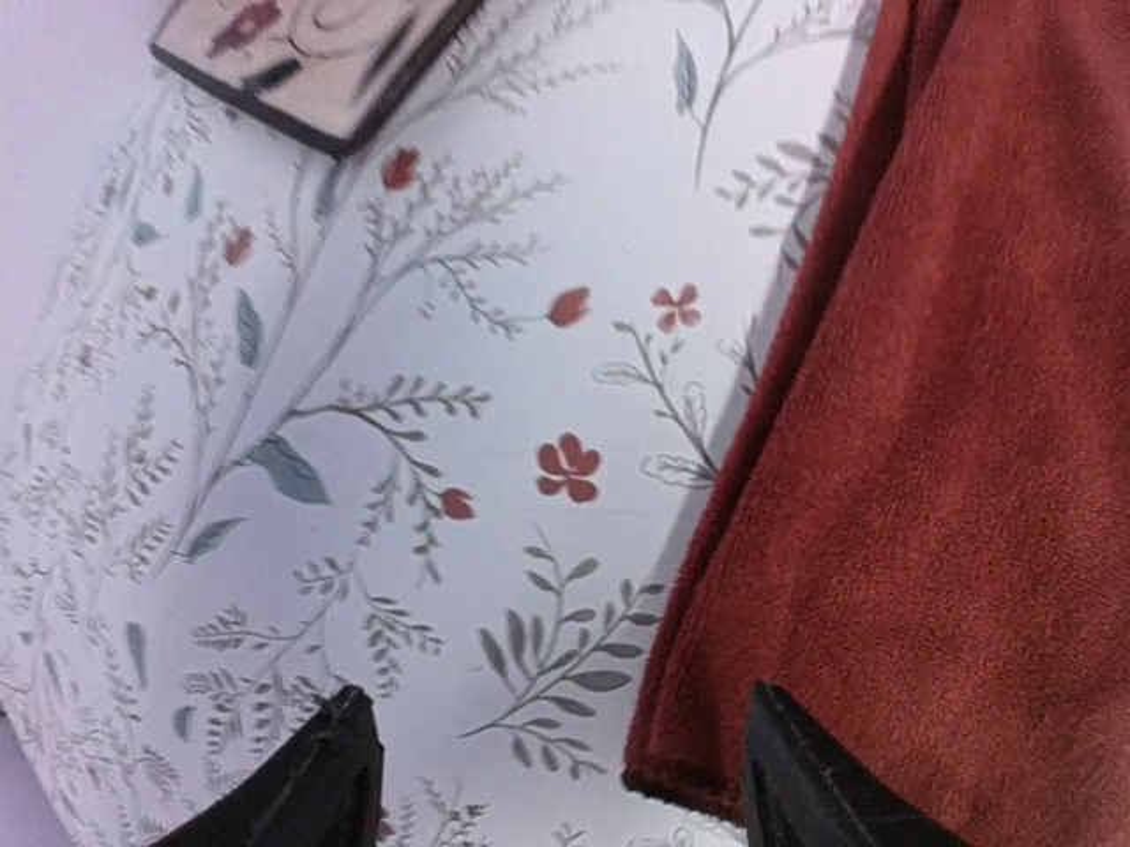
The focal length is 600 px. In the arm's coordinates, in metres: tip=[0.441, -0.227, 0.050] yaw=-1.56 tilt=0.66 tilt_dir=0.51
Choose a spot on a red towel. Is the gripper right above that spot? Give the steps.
Red towel: pixel (908, 560)
Where the gripper would land: (623, 659)
Gap right in the picture: about 0.061 m
Gap up in the picture: about 0.024 m
Picture right, in the arm's axes = (cos(yaw), sin(yaw)) = (cos(-1.56), sin(-1.56)) = (0.011, -1.000)
Picture up, in the arm's axes = (-sin(yaw), cos(yaw)) = (1.000, 0.011)
Move = gap right * picture right + gap up * picture up = 0.061 * (0.011, -1.000) + 0.024 * (1.000, 0.011) = (0.025, -0.061) m
Target = tip + move = (0.441, -0.227) + (0.025, -0.061) = (0.466, -0.288) m
Length of the move = sqrt(0.025^2 + (-0.061)^2) = 0.066 m
Lined up (within 0.02 m)? 0.066 >= 0.02, so no
